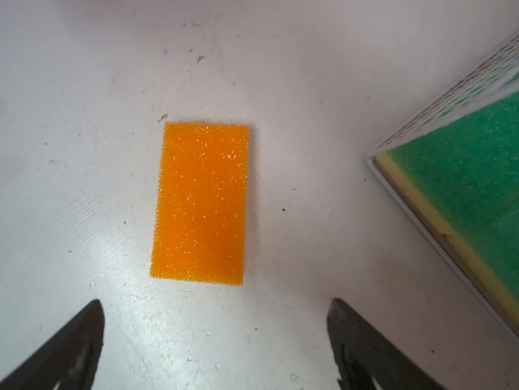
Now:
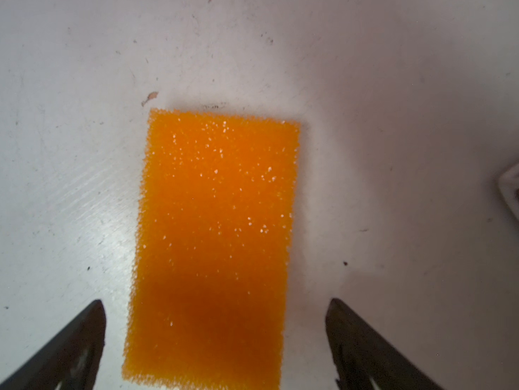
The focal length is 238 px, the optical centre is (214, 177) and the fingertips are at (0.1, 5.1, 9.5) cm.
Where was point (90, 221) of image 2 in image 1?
[126, 193]
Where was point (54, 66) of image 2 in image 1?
[104, 101]
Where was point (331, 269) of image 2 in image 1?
[275, 213]
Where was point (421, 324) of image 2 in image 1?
[330, 244]
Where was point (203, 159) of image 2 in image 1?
[195, 148]
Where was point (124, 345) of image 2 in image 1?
[151, 257]
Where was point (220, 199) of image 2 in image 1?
[205, 169]
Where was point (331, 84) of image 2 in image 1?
[270, 106]
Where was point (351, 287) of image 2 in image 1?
[288, 224]
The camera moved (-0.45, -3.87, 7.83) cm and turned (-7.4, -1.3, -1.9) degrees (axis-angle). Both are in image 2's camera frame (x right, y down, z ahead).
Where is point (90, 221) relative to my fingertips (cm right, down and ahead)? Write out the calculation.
In image 1: (126, 193)
Lens distortion: small
Without the rotation = (126, 193) rotated by (7.4, 1.3, 1.9) degrees = (132, 159)
Shift in y = 159 - 221 = -62 px
Pixels from centre = 159 - 177 = -18 px
Depth = (focal length * move down - pixels from centre * move ahead) / shift = (238 * (-3.87) - (-18) * 7.83) / (-62) = (-921.06 - (-140.94)) / (-62) = -780.12 / (-62) = 12.6 cm
Right of the camera = (x - centre x) * depth / focal length = (90 - 214) * 12.6 / 238 = -6.6 cm
Down from the camera = (y - centre y) * depth / focal length = (221 - 177) * 12.6 / 238 = 2.3 cm
From the fingertips = (right, down, depth) - fingertips = (-6.6, 2.3, 12.6) - (0.1, 5.1, 9.5) = (-6.7, -2.8, 3.1) cm
Would the fingertips close on that exact spot? no
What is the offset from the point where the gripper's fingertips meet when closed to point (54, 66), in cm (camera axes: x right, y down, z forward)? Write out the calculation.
In image 1: (104, 101)
Lens distortion: small
Without the rotation = (104, 101) rotated by (7.4, 1.3, 1.9) degrees = (108, 63)
Shift in x = 108 - 54 = 54 px
Pixels from centre = 108 - 214 = -106 px
Depth = (focal length * move right - pixels from centre * move ahead) / shift = (238 * (-0.45) - (-106) * 7.83) / 54 = (-107.1 - (-829.98)) / 54 = 722.88 / 54 = 13.4 cm
Right of the camera: about -9.0 cm
Down from the camera: about -5.8 cm
From the fingertips = (right, down, depth) - fingertips = (-9.0, -5.8, 13.4) - (0.1, 5.1, 9.5) = (-9.1, -10.9, 3.9) cm
Would the fingertips close on that exact spot? no
